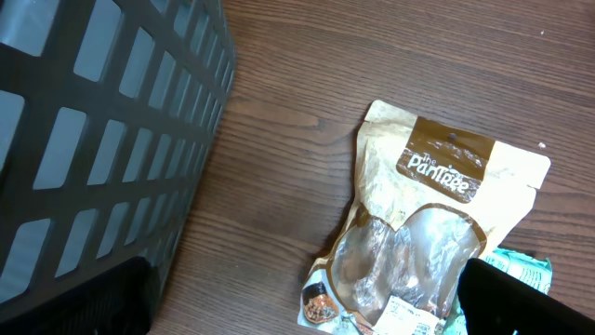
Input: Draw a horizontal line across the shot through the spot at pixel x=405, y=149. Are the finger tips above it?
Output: No.
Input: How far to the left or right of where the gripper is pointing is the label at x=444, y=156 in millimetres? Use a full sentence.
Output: Measured left/right from the fingertips, the label at x=444, y=156 sits 128 mm to the right.
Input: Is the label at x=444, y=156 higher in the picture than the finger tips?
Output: Yes.
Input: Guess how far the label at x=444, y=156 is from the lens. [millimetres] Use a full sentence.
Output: The distance between the camera and the label at x=444, y=156 comes out to 261 mm.
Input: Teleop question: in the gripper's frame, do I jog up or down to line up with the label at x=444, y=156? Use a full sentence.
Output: In the tool frame, the vertical direction toward the label at x=444, y=156 is down.
